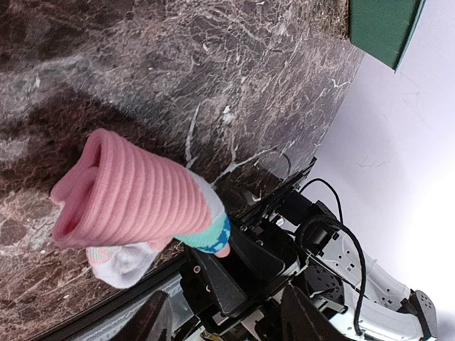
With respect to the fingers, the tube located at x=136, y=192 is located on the left.
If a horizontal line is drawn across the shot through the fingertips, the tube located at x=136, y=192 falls above it.
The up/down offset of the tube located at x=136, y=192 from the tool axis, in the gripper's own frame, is 1.8 inches up.
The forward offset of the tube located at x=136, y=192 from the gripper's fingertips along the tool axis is 0.3 inches.
